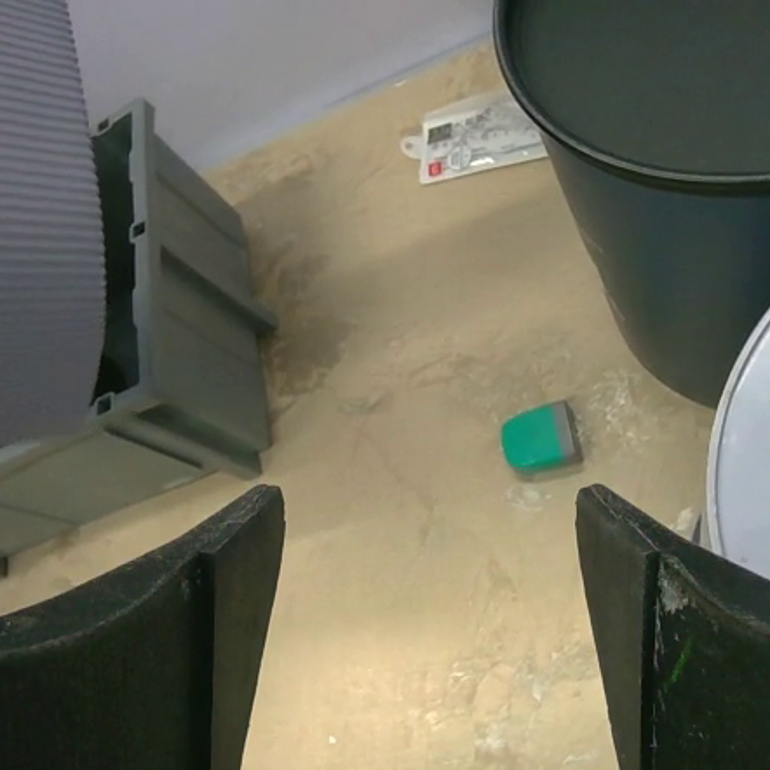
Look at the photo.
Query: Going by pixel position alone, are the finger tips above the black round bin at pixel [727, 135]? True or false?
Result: false
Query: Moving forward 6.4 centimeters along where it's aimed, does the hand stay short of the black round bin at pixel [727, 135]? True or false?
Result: true
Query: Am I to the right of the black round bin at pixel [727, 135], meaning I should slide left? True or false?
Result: false
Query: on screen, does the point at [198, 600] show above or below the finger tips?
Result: below
